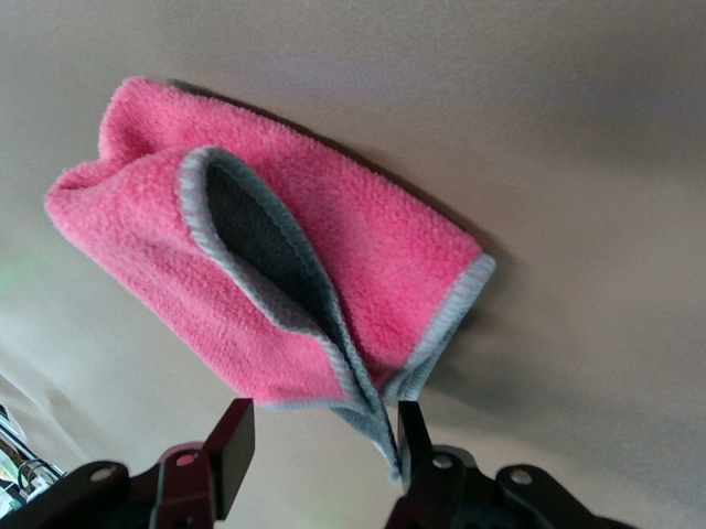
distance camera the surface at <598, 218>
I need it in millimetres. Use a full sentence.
The range from the camera to the surface at <598, 218> is 100 millimetres.

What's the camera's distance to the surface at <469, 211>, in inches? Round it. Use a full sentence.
The surface at <469, 211> lies at roughly 5 inches from the camera.

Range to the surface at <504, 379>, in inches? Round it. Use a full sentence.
The depth of the surface at <504, 379> is 6 inches.

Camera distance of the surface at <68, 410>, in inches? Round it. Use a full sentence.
The surface at <68, 410> lies at roughly 22 inches from the camera.

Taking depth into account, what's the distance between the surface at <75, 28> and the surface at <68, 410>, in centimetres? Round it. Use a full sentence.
The straight-line distance between the surface at <75, 28> and the surface at <68, 410> is 57 centimetres.

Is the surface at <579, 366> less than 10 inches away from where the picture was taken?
Yep.

